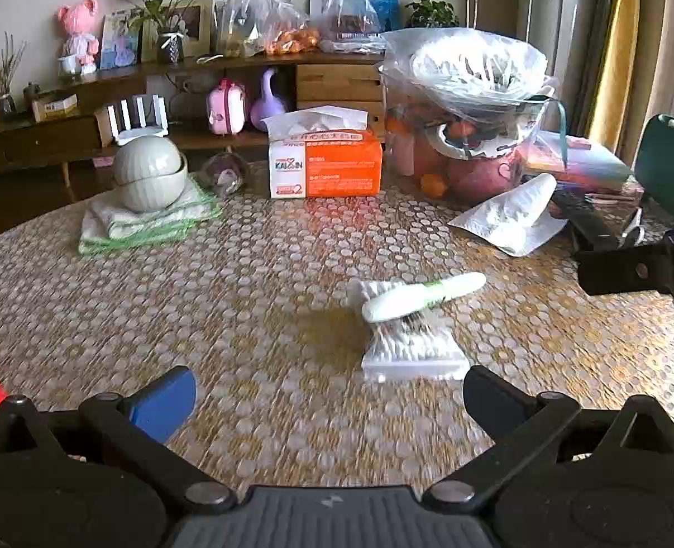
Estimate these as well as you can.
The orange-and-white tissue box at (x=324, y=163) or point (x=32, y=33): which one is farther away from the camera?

Looks like point (x=32, y=33).

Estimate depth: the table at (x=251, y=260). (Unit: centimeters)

Roughly 39.6 centimeters.

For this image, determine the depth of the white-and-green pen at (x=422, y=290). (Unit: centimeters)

Roughly 30.6 centimeters from the viewpoint.

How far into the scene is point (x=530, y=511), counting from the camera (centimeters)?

5.2 centimeters or so.

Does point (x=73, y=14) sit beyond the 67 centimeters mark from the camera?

yes

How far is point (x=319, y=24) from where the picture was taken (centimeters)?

Approximately 148.9 centimeters.

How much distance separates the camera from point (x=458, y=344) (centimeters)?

Its depth is about 31.3 centimeters.

